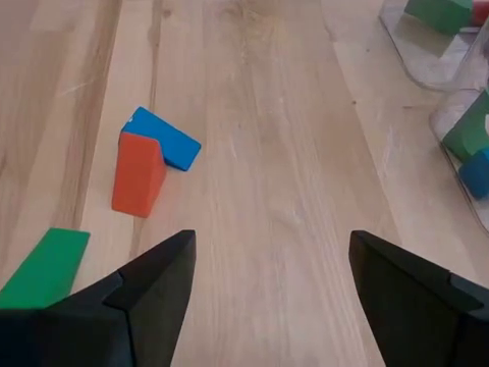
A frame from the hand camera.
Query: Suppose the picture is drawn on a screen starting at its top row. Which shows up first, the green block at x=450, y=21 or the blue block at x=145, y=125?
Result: The green block.
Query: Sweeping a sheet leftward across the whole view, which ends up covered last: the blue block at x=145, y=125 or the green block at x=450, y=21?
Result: The blue block.
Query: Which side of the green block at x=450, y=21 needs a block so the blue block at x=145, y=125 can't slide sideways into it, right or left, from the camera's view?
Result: Left.
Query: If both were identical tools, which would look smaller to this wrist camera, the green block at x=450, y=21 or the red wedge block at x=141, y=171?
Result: The green block.
